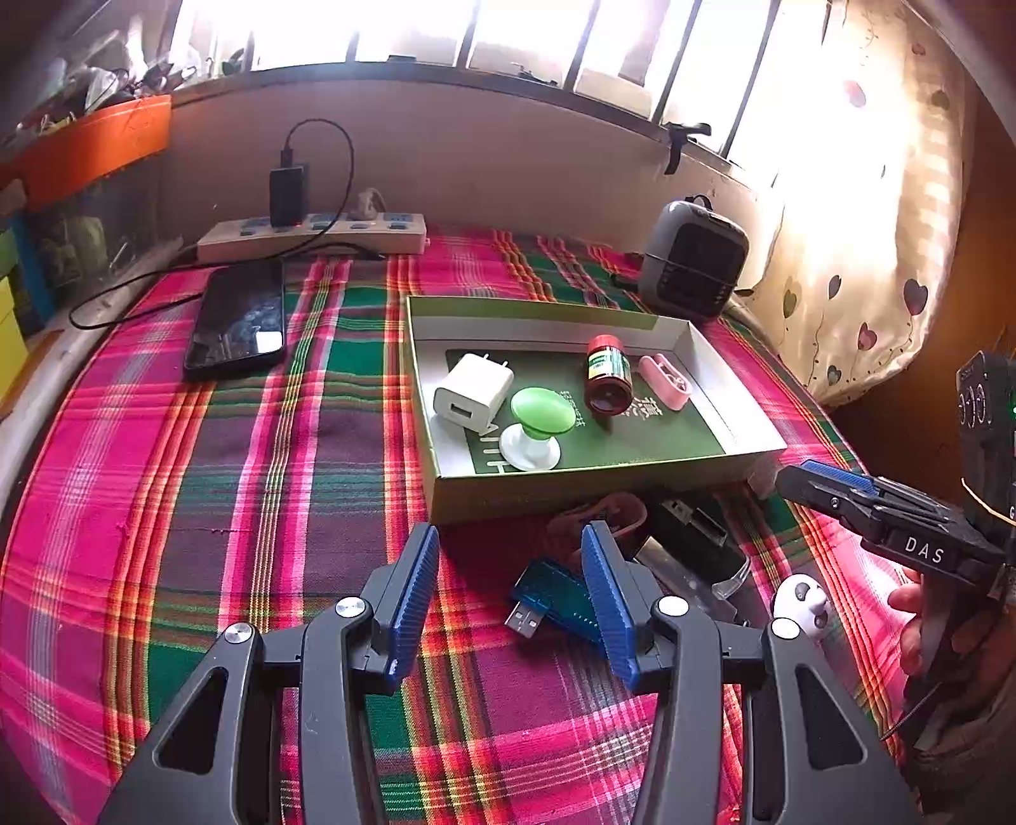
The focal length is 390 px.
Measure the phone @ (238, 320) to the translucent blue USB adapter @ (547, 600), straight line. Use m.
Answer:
Roughly 0.270 m.
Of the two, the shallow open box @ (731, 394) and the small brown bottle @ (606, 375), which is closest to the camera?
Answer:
The small brown bottle.
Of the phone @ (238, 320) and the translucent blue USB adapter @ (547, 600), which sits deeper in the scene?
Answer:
The phone.
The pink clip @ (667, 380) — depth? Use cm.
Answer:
Roughly 27.1 cm.
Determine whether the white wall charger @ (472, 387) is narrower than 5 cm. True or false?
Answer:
True.
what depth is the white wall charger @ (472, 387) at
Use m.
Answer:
Roughly 0.208 m.
